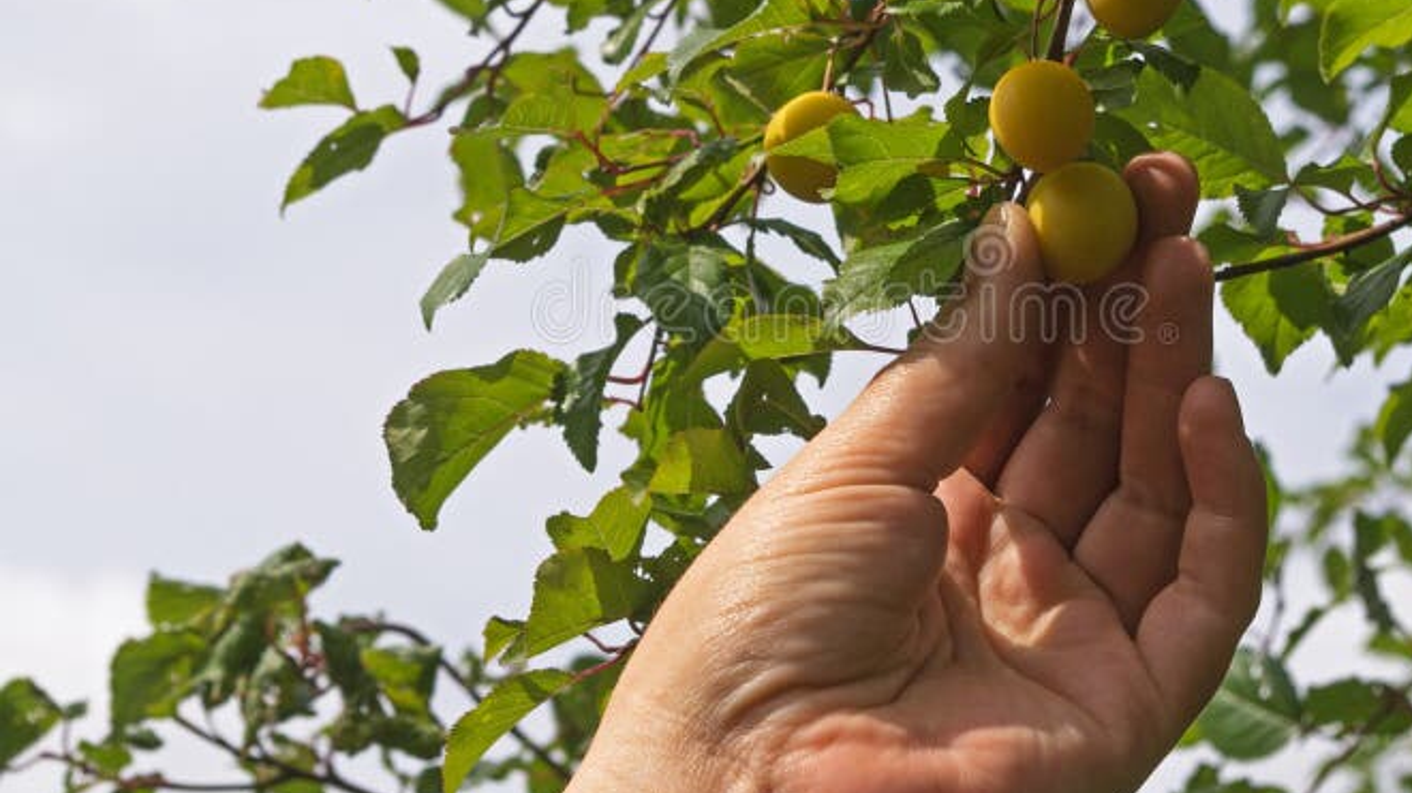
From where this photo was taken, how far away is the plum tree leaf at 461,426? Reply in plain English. From the viewpoint of this photo, the plum tree leaf at 461,426 is 0.601 m away.
